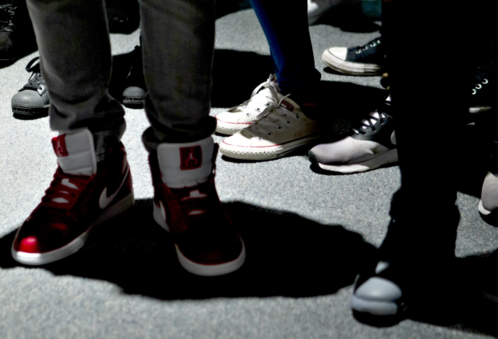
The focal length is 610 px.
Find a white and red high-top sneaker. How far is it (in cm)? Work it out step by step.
Position in the image: (194, 208)
Opposite edges: (171, 143), (218, 274)
Span in pixels = sqrt((218 - 171)^2 + (274 - 143)^2) = 139 px
Physical span ≈ 23.7 cm
Distance from the camera = focal length * physical span / span in pixels = 610 * 23.7 / 139 = 104.0 cm
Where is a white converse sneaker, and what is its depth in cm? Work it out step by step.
Position in the image: (272, 131)
Opposite edges: (222, 153), (306, 116)
Span in pixels = sqrt((306 - 222)^2 + (153 - 116)^2) = 92 px
Physical span ≈ 20.2 cm
Distance from the camera = focal length * physical span / span in pixels = 610 * 20.2 / 92 = 133.9 cm
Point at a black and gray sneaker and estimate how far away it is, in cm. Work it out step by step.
Position in the image: (361, 145)
Opposite edges: (320, 167), (394, 127)
Span in pixels = sqrt((394 - 320)^2 + (167 - 127)^2) = 84 px
Physical span ≈ 17.7 cm
Distance from the camera = focal length * physical span / span in pixels = 610 * 17.7 / 84 = 128.5 cm
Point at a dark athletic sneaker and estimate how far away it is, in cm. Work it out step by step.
Position in the image: (74, 200)
Opposite edges: (27, 264), (119, 143)
Span in pixels = sqrt((119 - 27)^2 + (264 - 143)^2) = 152 px
Physical span ≈ 26.4 cm
Distance from the camera = focal length * physical span / span in pixels = 610 * 26.4 / 152 = 105.9 cm
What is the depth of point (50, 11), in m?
0.97
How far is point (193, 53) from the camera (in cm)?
97.7
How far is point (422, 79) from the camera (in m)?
0.86
